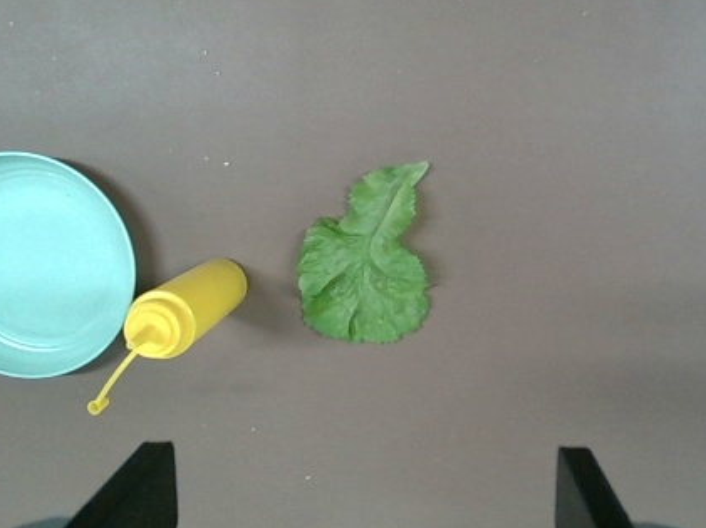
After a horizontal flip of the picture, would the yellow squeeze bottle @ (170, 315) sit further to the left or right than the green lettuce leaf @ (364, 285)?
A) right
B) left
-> A
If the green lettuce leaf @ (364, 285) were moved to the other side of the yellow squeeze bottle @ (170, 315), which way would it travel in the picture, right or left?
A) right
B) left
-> B
